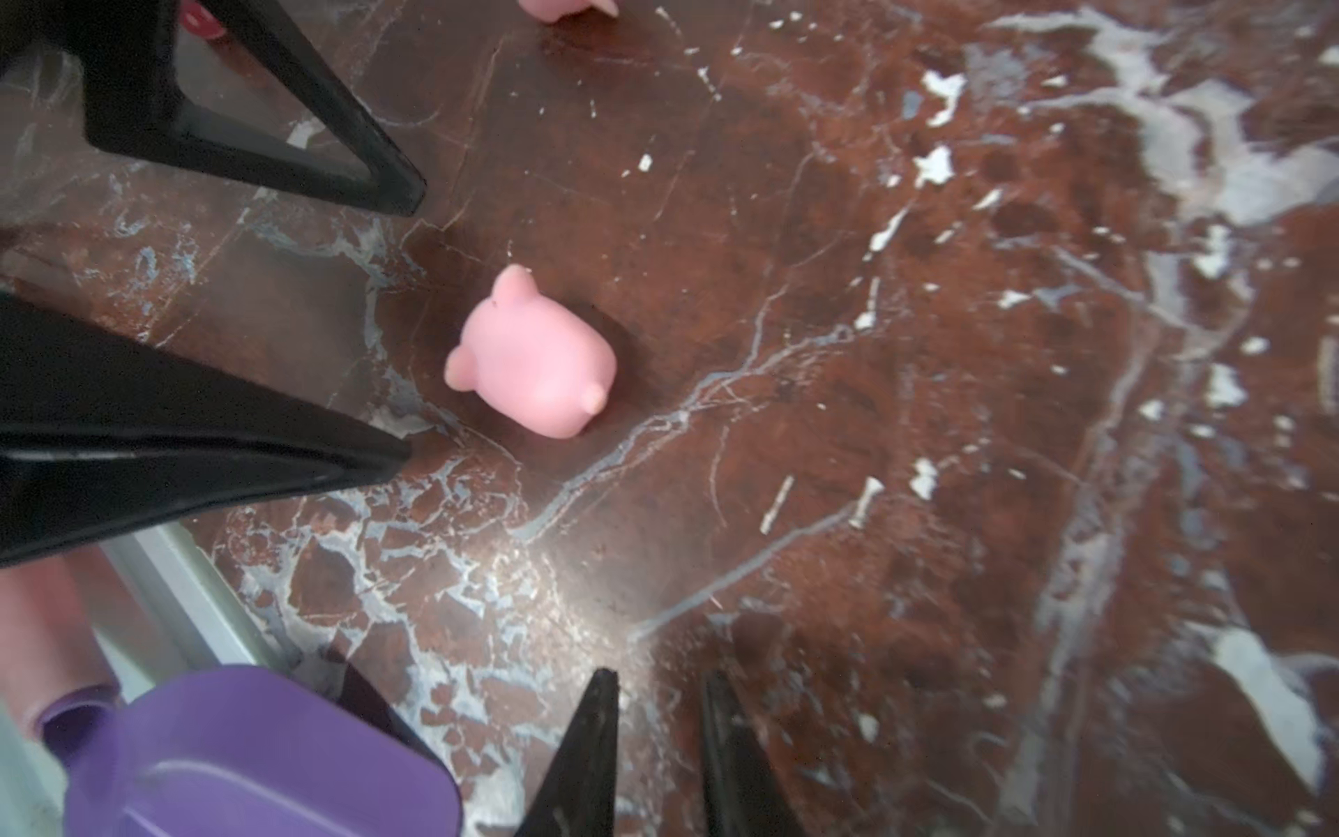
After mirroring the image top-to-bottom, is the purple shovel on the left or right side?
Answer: left
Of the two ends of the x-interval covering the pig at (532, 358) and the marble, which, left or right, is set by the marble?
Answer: right
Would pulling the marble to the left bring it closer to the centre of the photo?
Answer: yes
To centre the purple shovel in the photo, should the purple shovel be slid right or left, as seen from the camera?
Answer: right
